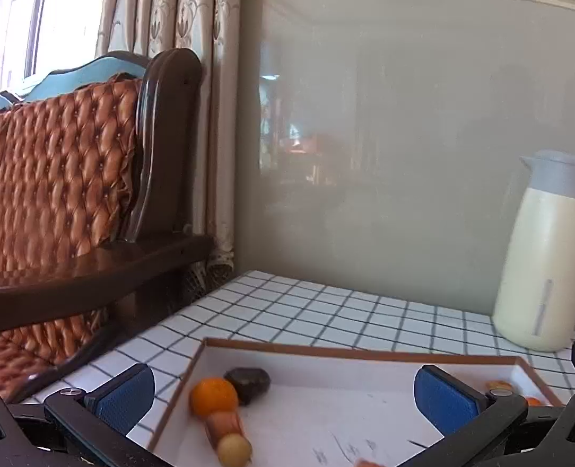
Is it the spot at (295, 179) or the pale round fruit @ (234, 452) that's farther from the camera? the spot at (295, 179)
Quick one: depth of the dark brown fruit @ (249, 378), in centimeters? 32.9 cm
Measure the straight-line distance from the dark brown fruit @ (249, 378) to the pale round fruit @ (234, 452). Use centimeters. 8.6 cm
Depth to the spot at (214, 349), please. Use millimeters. 362 mm
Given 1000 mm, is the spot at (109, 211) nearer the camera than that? yes
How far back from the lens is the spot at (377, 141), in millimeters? 647 mm
